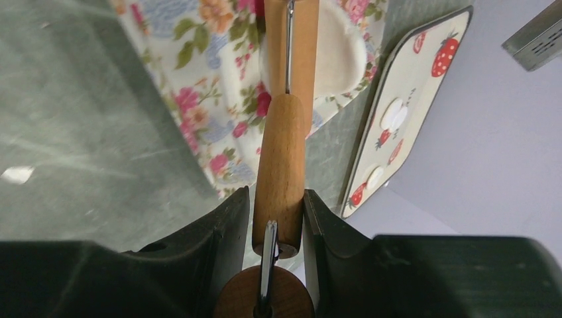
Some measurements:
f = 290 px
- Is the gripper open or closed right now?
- It is closed around something it is holding.
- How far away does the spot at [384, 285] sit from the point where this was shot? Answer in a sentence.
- It's roughly 1.5 in from the lens.
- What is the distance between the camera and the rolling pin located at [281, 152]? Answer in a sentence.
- The camera is 5.6 in from the rolling pin located at [281, 152].
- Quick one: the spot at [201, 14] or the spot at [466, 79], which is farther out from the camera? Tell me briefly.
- The spot at [466, 79], by depth.
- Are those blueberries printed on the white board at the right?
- No, they're strawberries.
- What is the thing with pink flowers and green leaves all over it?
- A piece of floral fabric
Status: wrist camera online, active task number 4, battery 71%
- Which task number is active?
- Task number 4
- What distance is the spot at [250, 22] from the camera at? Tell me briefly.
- Maybe 7.0 in.
